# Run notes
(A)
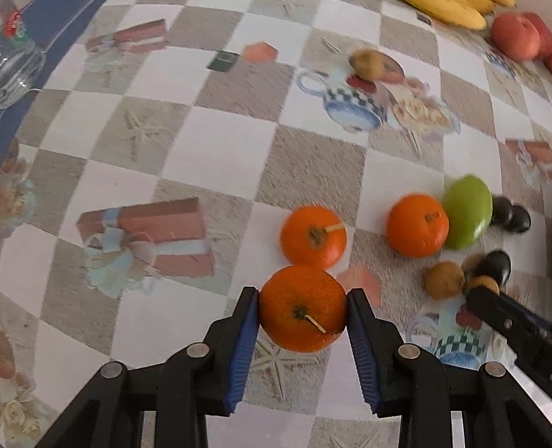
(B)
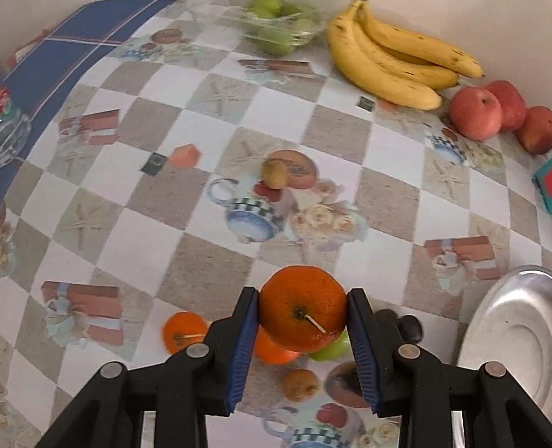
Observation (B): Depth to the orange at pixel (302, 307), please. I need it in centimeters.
10.7 cm
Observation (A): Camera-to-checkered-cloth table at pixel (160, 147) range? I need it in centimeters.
19.1 cm
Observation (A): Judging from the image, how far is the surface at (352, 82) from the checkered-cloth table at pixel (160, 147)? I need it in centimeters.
15.8 cm
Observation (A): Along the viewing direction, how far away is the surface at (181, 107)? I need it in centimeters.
20.1 cm
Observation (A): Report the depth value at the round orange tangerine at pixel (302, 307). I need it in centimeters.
10.6 cm
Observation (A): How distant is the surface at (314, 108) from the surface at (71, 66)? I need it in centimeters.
24.6 cm
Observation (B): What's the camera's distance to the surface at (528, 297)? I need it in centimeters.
23.3 cm
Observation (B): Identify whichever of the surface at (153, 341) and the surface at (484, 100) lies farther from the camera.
the surface at (484, 100)
